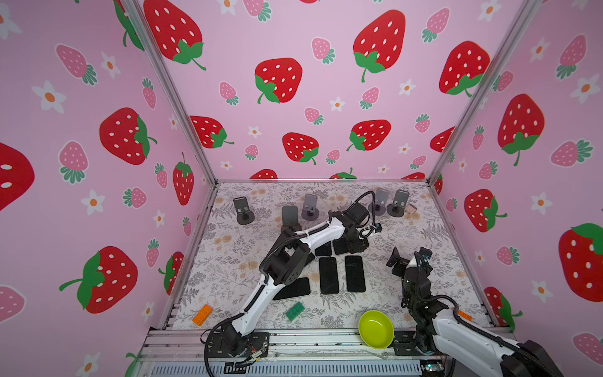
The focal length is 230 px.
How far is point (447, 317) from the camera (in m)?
0.596
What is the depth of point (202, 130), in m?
1.025
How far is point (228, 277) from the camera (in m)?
0.902
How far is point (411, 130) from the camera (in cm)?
105.7
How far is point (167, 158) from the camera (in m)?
0.766
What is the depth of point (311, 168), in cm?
121.8
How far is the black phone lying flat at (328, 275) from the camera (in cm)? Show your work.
Physical size ≈ 14.4 cm
Endpoints: (327, 256), (329, 294)
Size in the image = sqrt((329 - 327)^2 + (294 - 256)^2) = 38 px
Depth = focal length * physical size / size in the image = 230 * 14.4 / 38 = 87.2 cm
